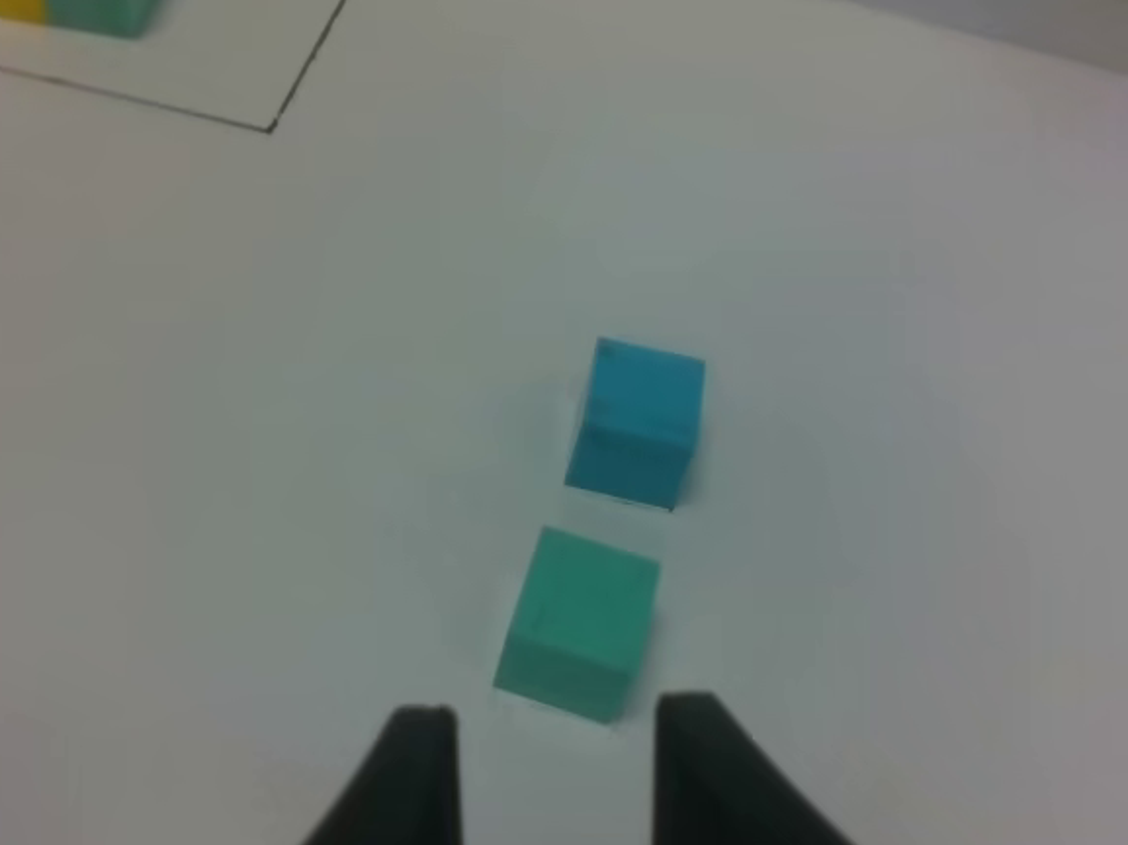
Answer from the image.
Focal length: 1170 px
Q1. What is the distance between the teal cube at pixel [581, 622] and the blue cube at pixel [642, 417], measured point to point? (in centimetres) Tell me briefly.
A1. Just about 8.4 centimeters.

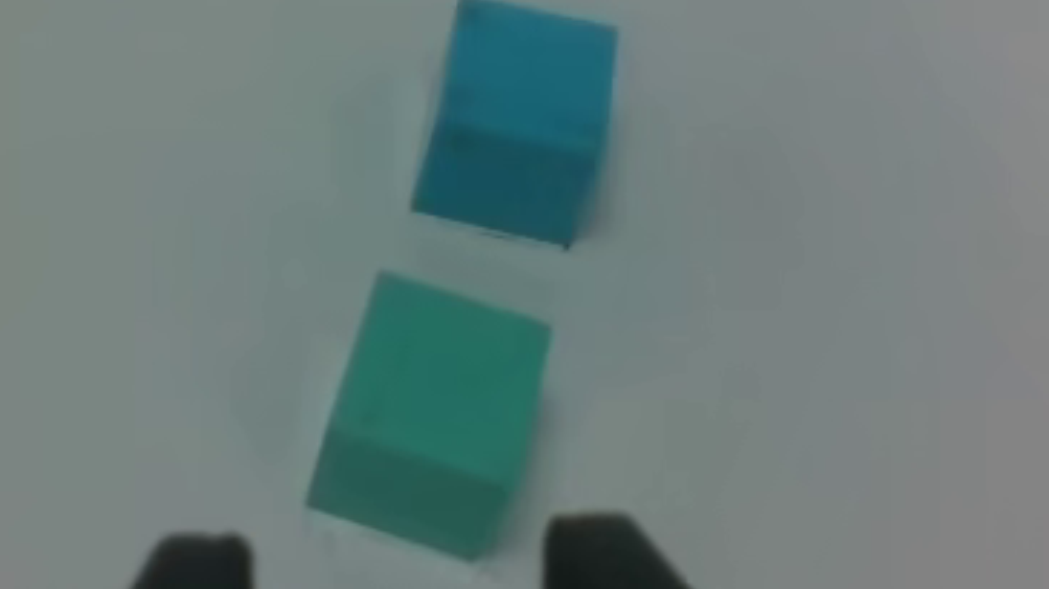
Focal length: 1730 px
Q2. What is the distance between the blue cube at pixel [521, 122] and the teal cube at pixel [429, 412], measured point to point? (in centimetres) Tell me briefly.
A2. Just about 8.1 centimeters.

